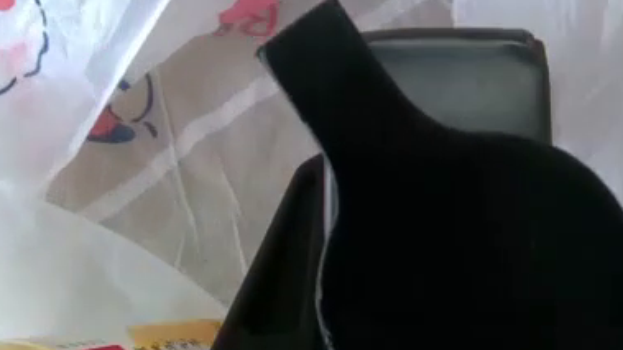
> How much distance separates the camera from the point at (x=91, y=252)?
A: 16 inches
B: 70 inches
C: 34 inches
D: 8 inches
D
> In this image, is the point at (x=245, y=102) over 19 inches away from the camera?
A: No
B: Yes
A
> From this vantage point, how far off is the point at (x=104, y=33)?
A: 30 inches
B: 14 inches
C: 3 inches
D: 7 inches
D
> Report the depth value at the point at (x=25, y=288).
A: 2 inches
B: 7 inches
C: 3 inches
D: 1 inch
B
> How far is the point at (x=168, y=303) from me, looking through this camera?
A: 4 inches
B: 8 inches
B
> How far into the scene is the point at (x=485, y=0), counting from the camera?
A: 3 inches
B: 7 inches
B
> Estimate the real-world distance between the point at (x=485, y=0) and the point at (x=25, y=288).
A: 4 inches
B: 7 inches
B
